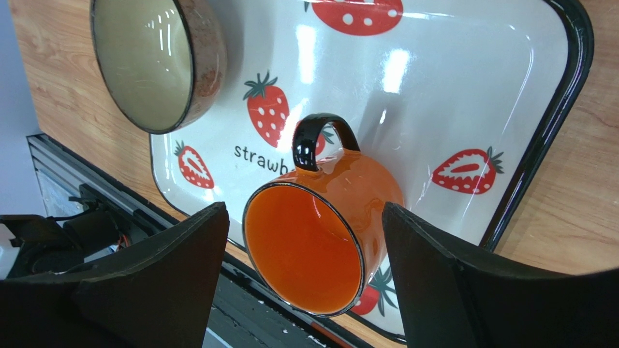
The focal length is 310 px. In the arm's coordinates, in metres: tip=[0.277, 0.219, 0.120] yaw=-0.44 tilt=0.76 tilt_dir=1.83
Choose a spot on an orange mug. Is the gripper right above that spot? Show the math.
Orange mug: pixel (320, 232)
Spot straight below the gripper: (332, 189)
Error right in the image ~ -0.039 m
Error up in the image ~ -0.065 m
Image right, in the arm's axes = (cos(yaw), sin(yaw)) = (cos(-0.44), sin(-0.44)) = (0.905, -0.426)
Image up, in the arm's axes = (-sin(yaw), cos(yaw)) = (0.426, 0.905)
Move = error right * image right + error up * image up = -0.039 * (0.905, -0.426) + (-0.065) * (0.426, 0.905) = (-0.063, -0.042) m
Goal = tip + move = (0.277, 0.219) + (-0.063, -0.042) = (0.214, 0.177) m
Length of the move = sqrt((-0.063)**2 + (-0.042)**2) = 0.076 m
Lined up (within 0.02 m)? 0.076 >= 0.02, so no
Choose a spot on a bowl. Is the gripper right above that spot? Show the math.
Bowl: pixel (156, 62)
Spot straight below the gripper: (332, 189)
Error right in the image ~ -0.212 m
Error up in the image ~ 0.073 m
Image right, in the arm's axes = (cos(yaw), sin(yaw)) = (cos(-0.44), sin(-0.44)) = (0.905, -0.426)
Image up, in the arm's axes = (-sin(yaw), cos(yaw)) = (0.426, 0.905)
Move = error right * image right + error up * image up = -0.212 * (0.905, -0.426) + 0.073 * (0.426, 0.905) = (-0.161, 0.156) m
Goal = tip + move = (0.277, 0.219) + (-0.161, 0.156) = (0.116, 0.375) m
Length of the move = sqrt((-0.161)**2 + 0.156**2) = 0.224 m
Lined up (within 0.02 m)? 0.224 >= 0.02, so no
